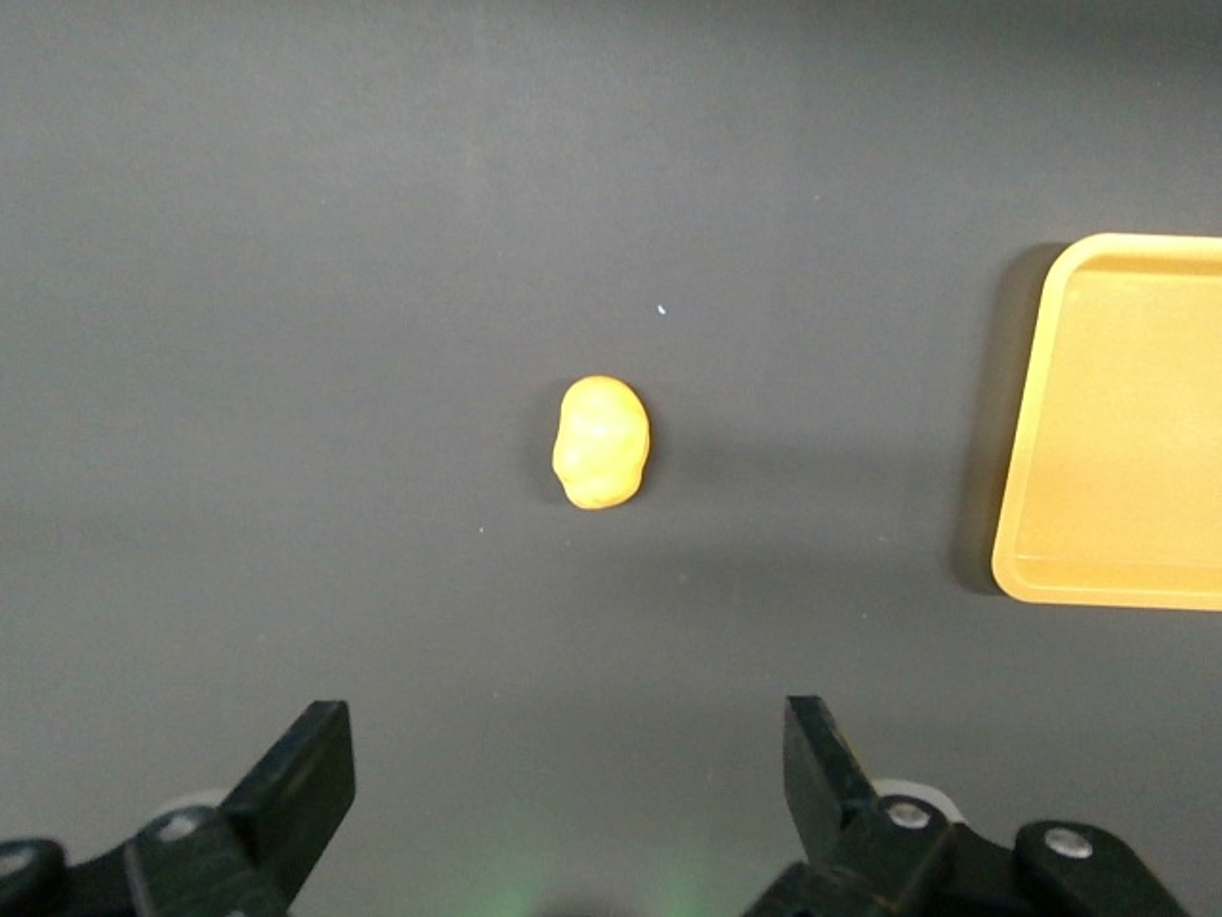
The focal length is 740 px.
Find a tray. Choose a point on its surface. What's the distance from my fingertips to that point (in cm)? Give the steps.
Where the fingertips would meet: at (570, 746), depth ≈ 16.4 cm
Tray: at (1114, 486), depth ≈ 54.5 cm
Forward = object depth − fingertip depth = 54.5 − 16.4 = 38.1 cm
Right of the fingertips ≈ 38.0 cm
Down from the fingertips ≈ -4.8 cm
Total distance = √(forward² + right² + down²) = √(38.1² + 38.0² + (-4.8)²) = 54.0 cm
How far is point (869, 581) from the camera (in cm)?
57.7
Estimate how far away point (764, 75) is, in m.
0.483
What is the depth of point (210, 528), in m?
0.575
